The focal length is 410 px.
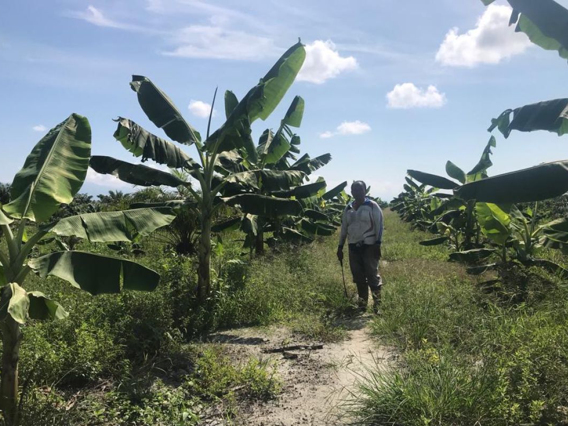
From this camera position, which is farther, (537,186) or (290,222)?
(290,222)

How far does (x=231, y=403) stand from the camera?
3.82 m

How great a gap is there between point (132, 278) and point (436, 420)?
2818 millimetres

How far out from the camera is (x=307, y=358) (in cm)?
492

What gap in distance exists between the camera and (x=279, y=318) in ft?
20.7

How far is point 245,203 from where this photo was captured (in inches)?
257

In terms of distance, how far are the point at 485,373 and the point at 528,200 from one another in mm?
1549

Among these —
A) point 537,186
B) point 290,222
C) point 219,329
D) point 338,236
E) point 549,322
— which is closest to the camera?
point 537,186

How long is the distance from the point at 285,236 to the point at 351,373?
270 inches

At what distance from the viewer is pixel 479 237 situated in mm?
11033

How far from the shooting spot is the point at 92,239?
3.83m

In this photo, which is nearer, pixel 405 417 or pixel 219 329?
pixel 405 417

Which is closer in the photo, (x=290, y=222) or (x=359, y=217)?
(x=359, y=217)

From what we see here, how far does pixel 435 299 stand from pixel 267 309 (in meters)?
2.51

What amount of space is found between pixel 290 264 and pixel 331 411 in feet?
19.5

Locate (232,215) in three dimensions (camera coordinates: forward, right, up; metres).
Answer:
(13.21, -1.64, -0.09)

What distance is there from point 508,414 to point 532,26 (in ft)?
12.6

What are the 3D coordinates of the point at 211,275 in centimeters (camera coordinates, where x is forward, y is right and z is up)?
(702, -123, -106)

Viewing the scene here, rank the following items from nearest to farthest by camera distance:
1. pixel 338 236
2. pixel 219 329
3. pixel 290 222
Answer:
pixel 219 329 < pixel 290 222 < pixel 338 236

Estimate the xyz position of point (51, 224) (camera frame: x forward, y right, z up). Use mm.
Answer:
(3650, -2037, -101)

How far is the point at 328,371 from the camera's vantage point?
14.8 feet

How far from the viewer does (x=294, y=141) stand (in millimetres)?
12381

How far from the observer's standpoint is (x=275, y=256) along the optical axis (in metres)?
10.4
